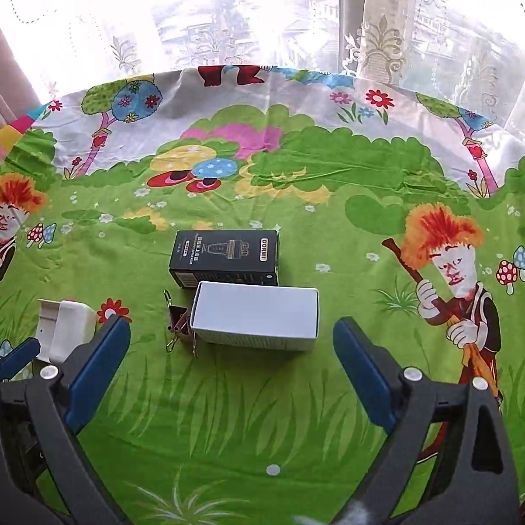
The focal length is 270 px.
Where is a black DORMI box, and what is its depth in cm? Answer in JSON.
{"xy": [224, 256], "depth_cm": 20.0}
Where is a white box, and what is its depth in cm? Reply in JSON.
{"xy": [229, 313], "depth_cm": 17.2}
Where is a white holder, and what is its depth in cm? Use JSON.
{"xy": [66, 323], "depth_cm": 19.8}
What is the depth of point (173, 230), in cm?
27.0
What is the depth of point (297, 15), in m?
0.31
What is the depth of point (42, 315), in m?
0.22
